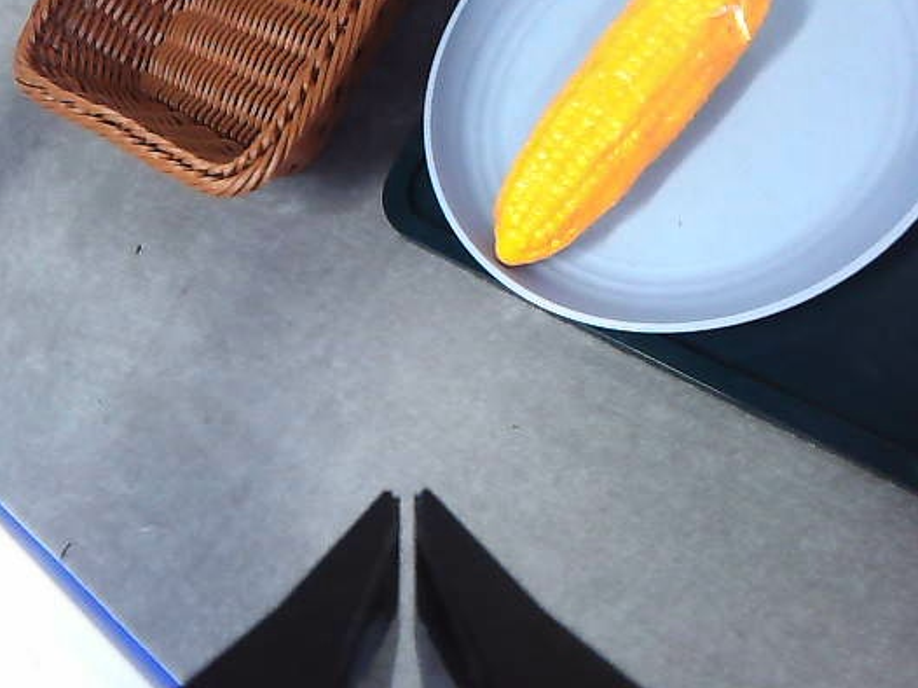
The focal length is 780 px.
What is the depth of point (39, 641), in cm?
37.6
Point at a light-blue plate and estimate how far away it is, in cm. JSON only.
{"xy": [808, 170], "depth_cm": 28.9}
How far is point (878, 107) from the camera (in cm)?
28.2
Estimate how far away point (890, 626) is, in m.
0.249
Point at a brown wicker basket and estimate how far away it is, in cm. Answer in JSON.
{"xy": [241, 39], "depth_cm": 41.4}
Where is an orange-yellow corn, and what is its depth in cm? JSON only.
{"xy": [629, 91], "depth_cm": 27.9}
